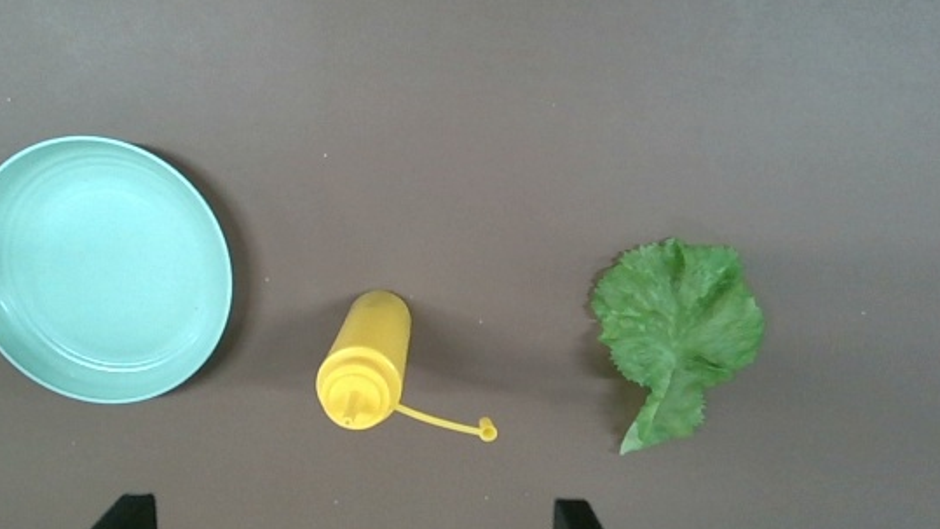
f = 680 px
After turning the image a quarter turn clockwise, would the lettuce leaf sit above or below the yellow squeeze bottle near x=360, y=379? below
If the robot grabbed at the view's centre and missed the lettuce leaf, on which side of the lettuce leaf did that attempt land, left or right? left
